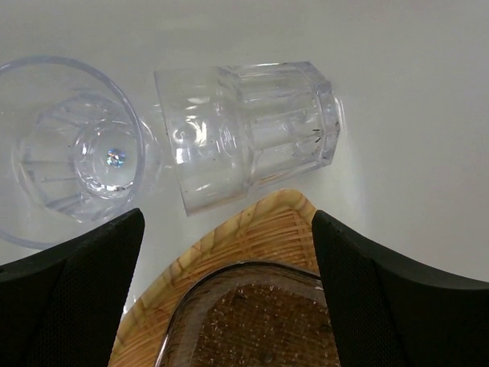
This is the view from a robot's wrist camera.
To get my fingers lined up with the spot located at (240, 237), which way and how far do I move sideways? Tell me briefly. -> Estimate: 0.7 centimetres right.
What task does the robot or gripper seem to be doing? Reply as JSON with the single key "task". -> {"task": "handling tableware"}
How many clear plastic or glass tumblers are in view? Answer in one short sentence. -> There are two clear tumblers.
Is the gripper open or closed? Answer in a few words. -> It is open.
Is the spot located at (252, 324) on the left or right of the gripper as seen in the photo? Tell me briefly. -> Right, no doubt.
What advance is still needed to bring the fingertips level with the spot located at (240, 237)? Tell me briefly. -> Around 1.5 centimetres forward.
